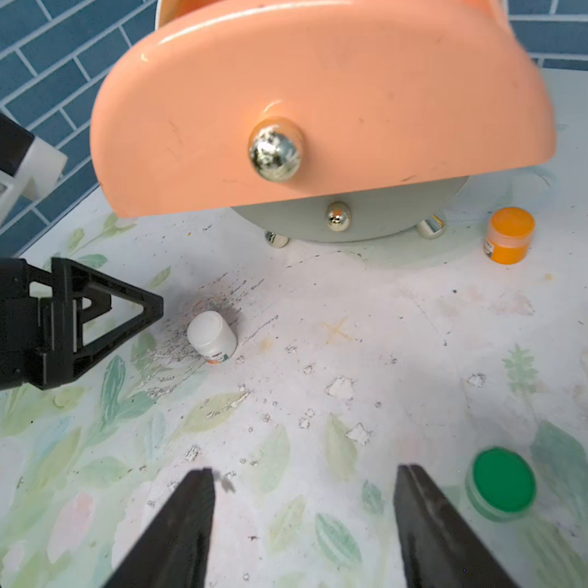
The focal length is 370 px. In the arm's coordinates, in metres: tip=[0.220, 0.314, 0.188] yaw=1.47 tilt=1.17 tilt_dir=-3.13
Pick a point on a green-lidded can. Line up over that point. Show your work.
Green-lidded can: at (502, 485)
Where the gripper would land: (369, 554)
Offset right in the picture ≈ 0.080 m
Offset up in the picture ≈ 0.026 m
Picture right, in the arm's axes = (cos(yaw), sin(yaw)) = (cos(1.47), sin(1.47)) = (0.101, 0.995)
Picture up, in the arm's axes = (-sin(yaw), cos(yaw)) = (-0.995, 0.101)
Move = offset right * picture right + offset up * picture up = 0.080 * (0.101, 0.995) + 0.026 * (-0.995, 0.101) = (-0.018, 0.082) m
Goal = tip + move = (0.220, 0.314) + (-0.018, 0.082) = (0.202, 0.396) m
Length of the move = sqrt((-0.018)^2 + 0.082^2) = 0.084 m
Lined up to begin with (within 0.02 m)? 0.084 >= 0.02, so no
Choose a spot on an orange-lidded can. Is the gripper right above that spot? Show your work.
Orange-lidded can: at (509, 235)
Where the gripper would land: (369, 554)
Offset right in the picture ≈ 0.139 m
Offset up in the picture ≈ 0.192 m
Picture right, in the arm's axes = (cos(yaw), sin(yaw)) = (cos(1.47), sin(1.47)) = (0.101, 0.995)
Picture up, in the arm's axes = (-sin(yaw), cos(yaw)) = (-0.995, 0.101)
Move = offset right * picture right + offset up * picture up = 0.139 * (0.101, 0.995) + 0.192 * (-0.995, 0.101) = (-0.177, 0.158) m
Goal = tip + move = (0.220, 0.314) + (-0.177, 0.158) = (0.043, 0.472) m
Length of the move = sqrt((-0.177)^2 + 0.158^2) = 0.237 m
Lined up (within 0.02 m)? 0.237 >= 0.02, so no
